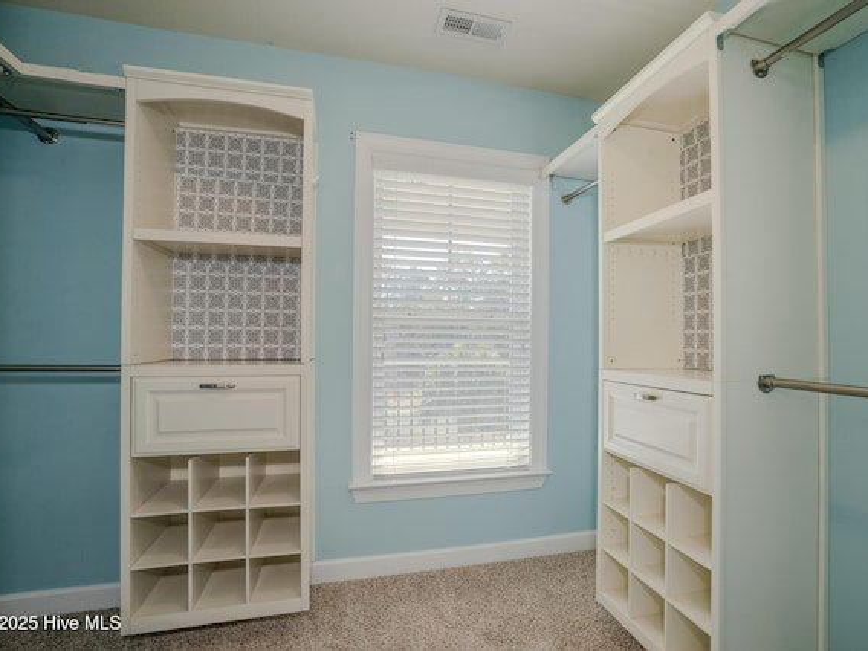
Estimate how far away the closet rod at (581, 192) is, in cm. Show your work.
Endpoints: (561, 202), (596, 181)
Actual size: about 22.5 cm
Apparent size = sqrt((596 - 561)^2 + (202 - 181)^2) = 41 px
Focal length: about 460 px
Depth = focal length * actual size / apparent size = 460 * 22.5 / 41 = 252.4 cm
